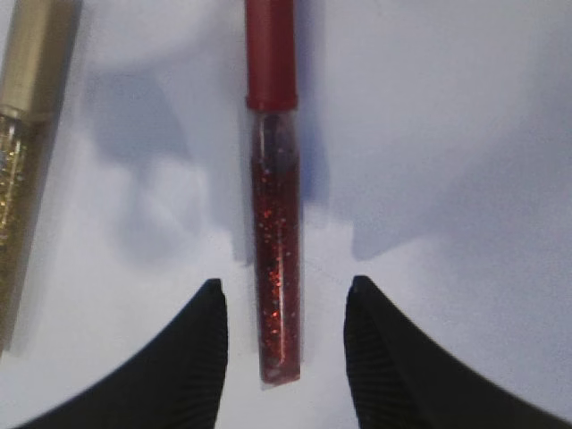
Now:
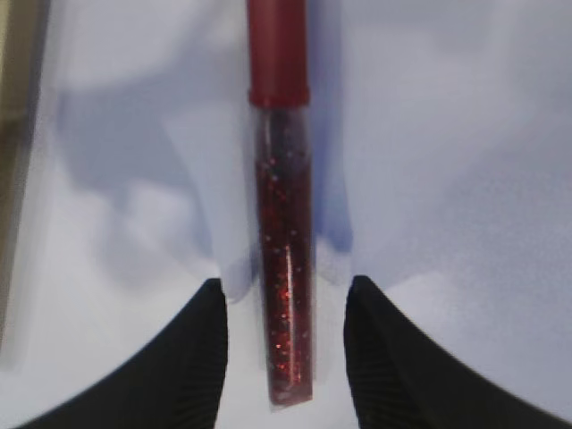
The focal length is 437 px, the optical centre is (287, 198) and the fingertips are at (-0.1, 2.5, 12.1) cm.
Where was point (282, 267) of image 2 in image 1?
[273, 251]
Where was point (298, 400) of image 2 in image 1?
[287, 379]
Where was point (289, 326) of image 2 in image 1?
[279, 306]
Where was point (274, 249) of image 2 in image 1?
[266, 235]
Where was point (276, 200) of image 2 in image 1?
[268, 191]
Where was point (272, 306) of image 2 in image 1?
[264, 287]
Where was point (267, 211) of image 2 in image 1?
[260, 201]
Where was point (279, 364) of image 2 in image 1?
[270, 342]
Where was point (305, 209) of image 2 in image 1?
[293, 199]
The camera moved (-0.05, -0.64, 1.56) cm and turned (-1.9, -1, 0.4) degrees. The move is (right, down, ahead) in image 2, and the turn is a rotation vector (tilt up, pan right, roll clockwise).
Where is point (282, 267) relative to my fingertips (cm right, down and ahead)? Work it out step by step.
Same point in image 1: (273, 251)
Lens distortion: small
With the camera's turn undone = (273, 251) rotated by (1.9, 1, -0.4) degrees = (281, 236)
Shift in y = 236 - 267 = -31 px
Pixels from centre = 236 - 198 = 38 px
Depth = (focal length · move down - pixels from centre · move ahead) / shift = (437 · (-0.64) - 38 · 1.56) / (-31) = (-279.68 - 59.28) / (-31) = -338.96 / (-31) = 10.9 cm
Right of the camera = (x - centre x) · depth / focal length = (282 - 287) · 10.9 / 437 = -0.1 cm
Down from the camera = (y - centre y) · depth / focal length = (267 - 198) · 10.9 / 437 = 1.7 cm
From the fingertips = (right, down, depth) - fingertips = (-0.1, 1.7, 10.9) - (-0.1, 2.5, 12.1) = (0.0, -0.8, -1.2) cm
Would the fingertips close on that exact spot? maybe
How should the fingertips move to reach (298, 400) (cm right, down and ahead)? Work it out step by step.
Same point in image 1: (287, 379)
Lens distortion: small
With the camera's turn undone = (287, 379) rotated by (1.9, 1, -0.4) degrees = (296, 362)
Shift in y = 362 - 400 = -38 px
Pixels from centre = 362 - 198 = 164 px
Depth = (focal length · move down - pixels from centre · move ahead) / shift = (437 · (-0.64) - 164 · 1.56) / (-38) = (-279.68 - 255.84) / (-38) = -535.52 / (-38) = 14.1 cm
Right of the camera = (x - centre x) · depth / focal length = (298 - 287) · 14.1 / 437 = 0.4 cm
Down from the camera = (y - centre y) · depth / focal length = (400 - 198) · 14.1 / 437 = 6.5 cm
From the fingertips = (right, down, depth) - fingertips = (0.4, 6.5, 14.1) - (-0.1, 2.5, 12.1) = (0.5, 4.0, 2.0) cm
Would the fingertips close on that exact spot? no
